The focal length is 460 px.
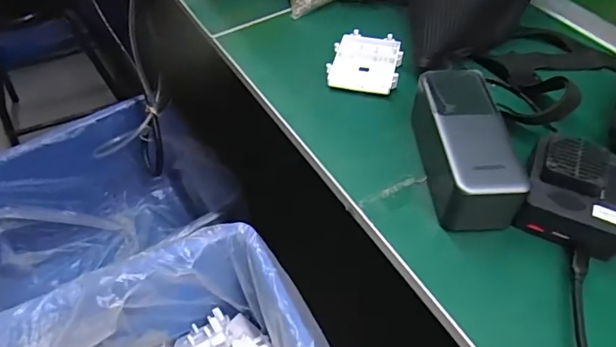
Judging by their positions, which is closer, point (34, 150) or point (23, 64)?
point (34, 150)

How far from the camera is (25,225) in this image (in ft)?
3.488

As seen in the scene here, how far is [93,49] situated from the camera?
4.126 ft

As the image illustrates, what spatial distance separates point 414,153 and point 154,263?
0.310 metres

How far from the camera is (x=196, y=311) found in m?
0.639

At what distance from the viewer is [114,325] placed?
506 millimetres

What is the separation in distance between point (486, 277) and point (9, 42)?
56.18 inches

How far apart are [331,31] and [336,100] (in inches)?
3.79

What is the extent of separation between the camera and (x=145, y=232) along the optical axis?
114.2 centimetres

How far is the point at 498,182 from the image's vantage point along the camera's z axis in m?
0.312

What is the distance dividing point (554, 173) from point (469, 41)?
174 mm

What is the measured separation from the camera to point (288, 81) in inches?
17.86

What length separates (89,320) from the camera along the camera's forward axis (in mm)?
487

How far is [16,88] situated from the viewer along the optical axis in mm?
1378

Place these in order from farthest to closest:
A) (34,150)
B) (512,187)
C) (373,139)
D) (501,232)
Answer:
(34,150), (373,139), (501,232), (512,187)

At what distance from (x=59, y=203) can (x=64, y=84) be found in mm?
580

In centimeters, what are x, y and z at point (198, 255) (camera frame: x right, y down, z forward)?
(-12.5, 9.4, 52.5)

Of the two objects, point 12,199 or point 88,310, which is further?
point 12,199

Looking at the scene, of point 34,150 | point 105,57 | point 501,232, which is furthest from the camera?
point 105,57

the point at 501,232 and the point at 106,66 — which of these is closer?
the point at 501,232

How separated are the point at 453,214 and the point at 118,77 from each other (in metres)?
1.235

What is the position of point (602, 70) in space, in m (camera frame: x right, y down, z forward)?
(0.276, -0.097, 0.432)

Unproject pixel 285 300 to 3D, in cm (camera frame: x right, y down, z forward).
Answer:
(-2.4, 13.6, 49.2)
